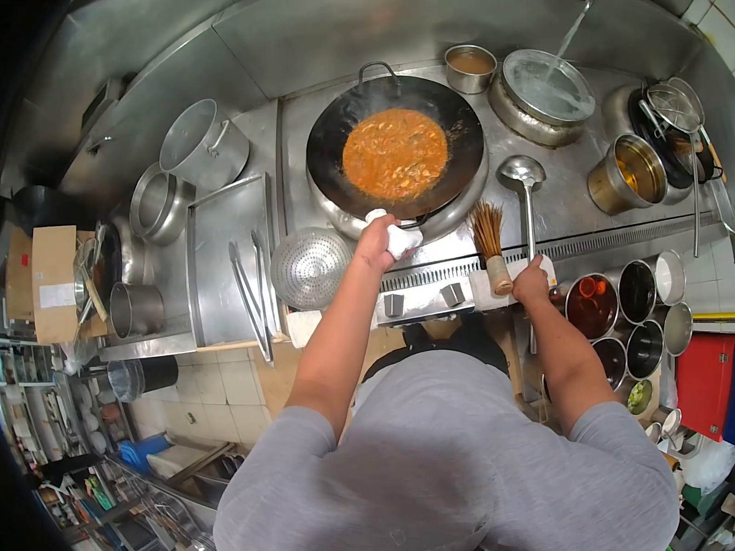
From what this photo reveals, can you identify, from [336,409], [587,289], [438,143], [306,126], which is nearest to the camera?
[336,409]

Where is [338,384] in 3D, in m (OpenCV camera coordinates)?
(-0.047, 0.163, 0.404)

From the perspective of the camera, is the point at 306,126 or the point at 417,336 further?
the point at 417,336

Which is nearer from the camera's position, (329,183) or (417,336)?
(329,183)

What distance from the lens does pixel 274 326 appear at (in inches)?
31.32

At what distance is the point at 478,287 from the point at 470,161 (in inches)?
12.89

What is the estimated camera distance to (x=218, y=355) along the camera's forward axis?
5.622ft

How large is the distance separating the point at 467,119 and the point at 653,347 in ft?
2.936

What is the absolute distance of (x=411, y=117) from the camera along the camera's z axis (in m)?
0.708

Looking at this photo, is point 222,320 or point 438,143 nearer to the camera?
point 438,143

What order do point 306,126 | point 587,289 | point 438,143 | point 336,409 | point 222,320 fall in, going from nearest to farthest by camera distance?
point 336,409 < point 587,289 < point 438,143 < point 222,320 < point 306,126

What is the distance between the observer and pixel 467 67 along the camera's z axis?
740 millimetres

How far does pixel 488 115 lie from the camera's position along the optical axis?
819 mm

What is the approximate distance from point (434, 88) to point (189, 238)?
973 mm

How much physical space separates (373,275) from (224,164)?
0.679 metres

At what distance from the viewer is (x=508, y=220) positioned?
782 millimetres

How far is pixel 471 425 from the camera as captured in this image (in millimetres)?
292

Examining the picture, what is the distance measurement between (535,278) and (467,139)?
0.394 metres

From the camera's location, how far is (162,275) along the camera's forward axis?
1.021 m

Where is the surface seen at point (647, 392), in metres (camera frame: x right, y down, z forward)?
(0.868, 0.388, 0.499)

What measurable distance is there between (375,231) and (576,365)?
0.436 meters

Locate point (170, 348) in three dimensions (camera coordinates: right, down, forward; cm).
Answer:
(-80.1, 28.5, 90.4)

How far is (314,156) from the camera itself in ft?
2.254
